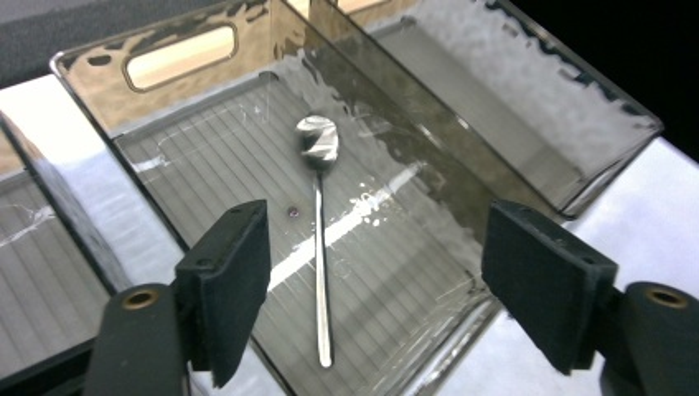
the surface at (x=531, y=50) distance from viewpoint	32 cm.
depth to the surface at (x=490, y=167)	23 cm.
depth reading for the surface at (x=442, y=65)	38 cm.
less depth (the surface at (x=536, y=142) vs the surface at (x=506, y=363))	The surface at (x=506, y=363).
